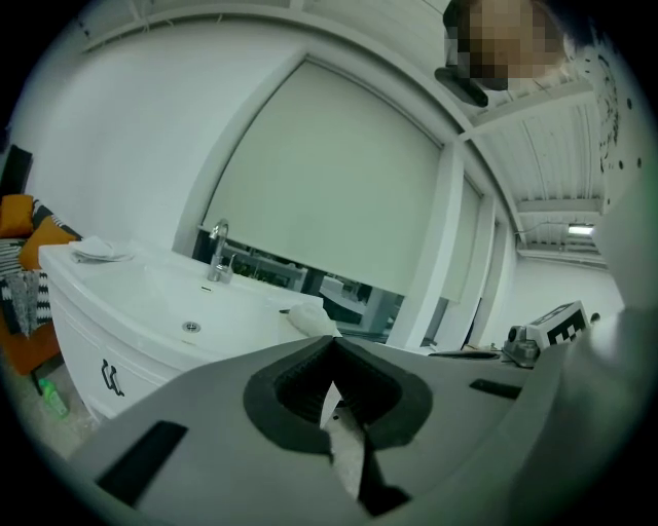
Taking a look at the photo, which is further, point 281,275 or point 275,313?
point 281,275

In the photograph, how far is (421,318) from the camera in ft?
3.600

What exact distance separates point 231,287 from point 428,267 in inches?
52.18

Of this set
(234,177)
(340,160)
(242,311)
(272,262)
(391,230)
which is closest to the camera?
(242,311)

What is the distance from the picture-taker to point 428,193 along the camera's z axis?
3.875ft

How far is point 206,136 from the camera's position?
1.680 feet

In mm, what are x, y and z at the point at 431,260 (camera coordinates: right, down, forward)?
(817, 0, 1126)

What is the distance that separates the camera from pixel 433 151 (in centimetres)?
117.5

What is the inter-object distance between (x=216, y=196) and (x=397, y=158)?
1.293 metres

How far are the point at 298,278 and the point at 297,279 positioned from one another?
0.59 inches

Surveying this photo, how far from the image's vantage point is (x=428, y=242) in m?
1.189

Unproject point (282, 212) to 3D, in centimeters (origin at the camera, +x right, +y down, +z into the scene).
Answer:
(-27.3, -27.6, 84.2)

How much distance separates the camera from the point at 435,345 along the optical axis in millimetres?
1587

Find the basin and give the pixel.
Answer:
[153,304]

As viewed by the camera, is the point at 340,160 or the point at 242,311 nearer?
the point at 242,311

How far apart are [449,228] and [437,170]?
0.620 metres

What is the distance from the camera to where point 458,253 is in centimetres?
143.0

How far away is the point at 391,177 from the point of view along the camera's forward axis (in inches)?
41.05
